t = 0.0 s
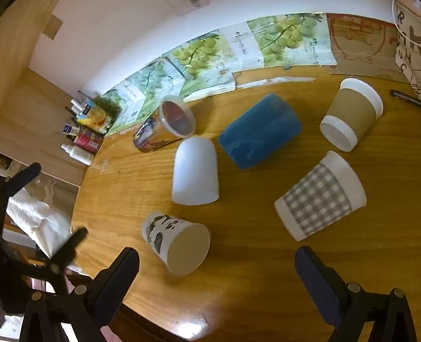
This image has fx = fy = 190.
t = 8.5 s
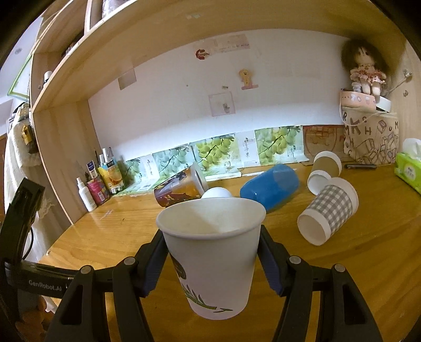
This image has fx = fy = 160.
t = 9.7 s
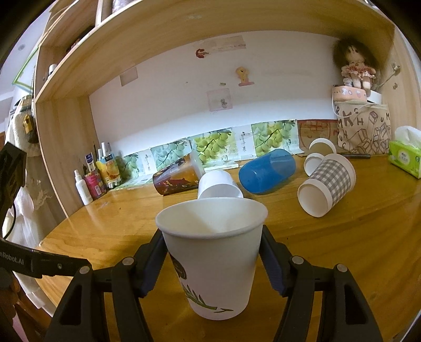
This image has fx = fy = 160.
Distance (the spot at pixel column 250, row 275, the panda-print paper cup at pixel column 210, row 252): 0.040m
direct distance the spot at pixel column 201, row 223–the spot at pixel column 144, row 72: 0.588m
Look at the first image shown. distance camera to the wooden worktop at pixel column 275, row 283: 0.184m
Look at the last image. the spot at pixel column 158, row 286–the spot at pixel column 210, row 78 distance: 0.534m
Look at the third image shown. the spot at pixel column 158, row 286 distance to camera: 0.146m
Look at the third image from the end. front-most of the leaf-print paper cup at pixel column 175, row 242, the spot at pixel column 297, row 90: the leaf-print paper cup at pixel column 175, row 242
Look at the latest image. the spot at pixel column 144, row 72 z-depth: 0.438m
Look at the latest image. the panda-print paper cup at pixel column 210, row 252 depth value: 0.073m
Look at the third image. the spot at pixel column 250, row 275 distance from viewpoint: 0.091m
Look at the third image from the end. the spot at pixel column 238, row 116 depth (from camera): 0.316m
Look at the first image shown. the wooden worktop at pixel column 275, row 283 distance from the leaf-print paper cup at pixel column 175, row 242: 0.130m
